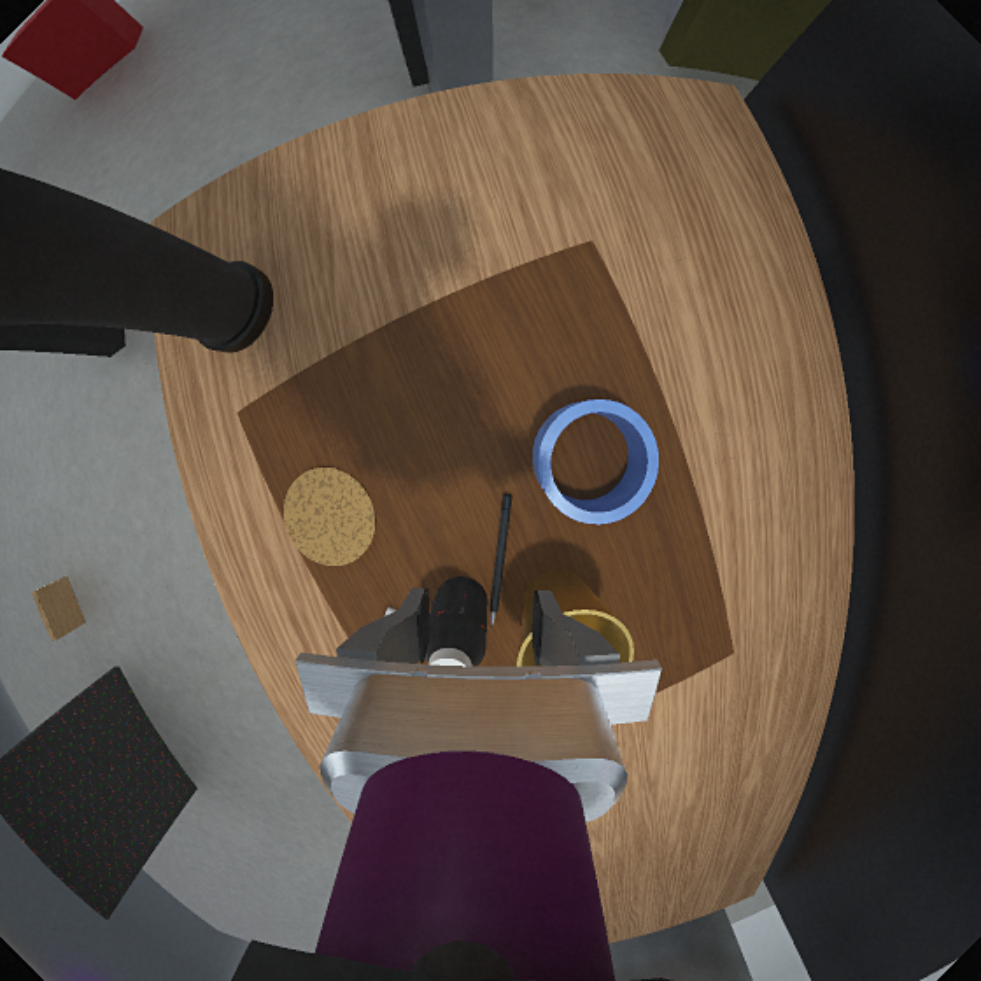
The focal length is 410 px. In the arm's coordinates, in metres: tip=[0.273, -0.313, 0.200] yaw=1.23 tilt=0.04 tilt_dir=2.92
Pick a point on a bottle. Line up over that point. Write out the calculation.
Bottle: pixel (458, 624)
Going straight down, the gripper lands at: (487, 514)
Error right in the picture ≈ -0.019 m
Error up in the picture ≈ -0.060 m
Picture right, in the arm's axes = (cos(yaw), sin(yaw)) = (cos(1.23), sin(1.23)) = (0.334, 0.942)
Picture up, in the arm's axes = (-sin(yaw), cos(yaw)) = (-0.942, 0.334)
Move = error right × picture right + error up × picture up = -0.019 × (0.334, 0.942) + (-0.060) × (-0.942, 0.334) = (0.050, -0.038) m
New position = tip + move = (0.273, -0.313) + (0.050, -0.038) = (0.323, -0.351) m
Length of the move = √(0.050² + (-0.038)²) = 0.063 m
Already lined up (within 0.02 m)? 0.063 ≥ 0.02, so no
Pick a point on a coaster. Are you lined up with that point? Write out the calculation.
Coaster: pixel (330, 515)
Going straight down, the gripper lands at: (487, 514)
Error right in the picture ≈ -0.143 m
Error up in the picture ≈ -0.003 m
Picture right, in the arm's axes = (cos(yaw), sin(yaw)) = (cos(1.23), sin(1.23)) = (0.334, 0.942)
Picture up, in the arm's axes = (-sin(yaw), cos(yaw)) = (-0.942, 0.334)
Move = error right × picture right + error up × picture up = -0.143 × (0.334, 0.942) + (-0.003) × (-0.942, 0.334) = (-0.045, -0.136) m
New position = tip + move = (0.273, -0.313) + (-0.045, -0.136) = (0.228, -0.449) m
Length of the move = √((-0.045)² + (-0.136)²) = 0.143 m
Lined up (within 0.02 m)? 0.143 ≥ 0.02, so no
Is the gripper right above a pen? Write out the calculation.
Pen: pixel (500, 556)
Going straight down, the gripper lands at: (487, 514)
Error right in the picture ≈ 0.011 m
Error up in the picture ≈ -0.035 m
Picture right, in the arm's axes = (cos(yaw), sin(yaw)) = (cos(1.23), sin(1.23)) = (0.334, 0.942)
Picture up, in the arm's axes = (-sin(yaw), cos(yaw)) = (-0.942, 0.334)
Move = error right × picture right + error up × picture up = 0.011 × (0.334, 0.942) + (-0.035) × (-0.942, 0.334) = (0.037, -0.001) m
New position = tip + move = (0.273, -0.313) + (0.037, -0.001) = (0.310, -0.314) m
Length of the move = √(0.037² + (-0.001)²) = 0.037 m
Lined up (within 0.02 m)? 0.037 ≥ 0.02, so no
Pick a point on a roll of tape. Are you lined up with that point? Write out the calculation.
Roll of tape: pixel (631, 479)
Going straight down, the gripper lands at: (487, 514)
Error right in the picture ≈ 0.119 m
Error up in the picture ≈ 0.037 m
Picture right, in the arm's axes = (cos(yaw), sin(yaw)) = (cos(1.23), sin(1.23)) = (0.334, 0.942)
Picture up, in the arm's axes = (-sin(yaw), cos(yaw)) = (-0.942, 0.334)
Move = error right × picture right + error up × picture up = 0.119 × (0.334, 0.942) + 0.037 × (-0.942, 0.334) = (0.005, 0.124) m
New position = tip + move = (0.273, -0.313) + (0.005, 0.124) = (0.278, -0.189) m
Length of the move = √(0.005² + 0.124²) = 0.124 m
Lined up (within 0.02 m)? 0.124 ≥ 0.02, so no
